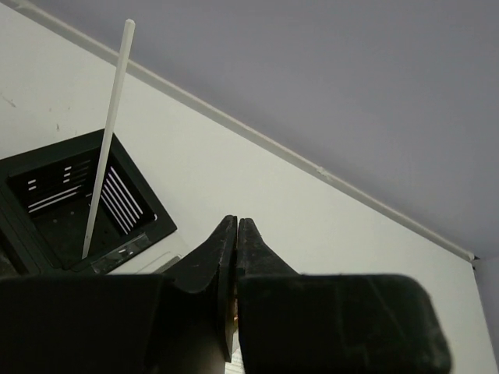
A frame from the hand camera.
Question for the scene: gripper goes 0.08 m ahead in its facing direction — is the white stick still beyond it? Answer yes or no.
Yes
Which way should I jog the tool to line it up with the white stick, left or right? Answer in a sentence.
To line up with the white stick, the gripper must shift left.
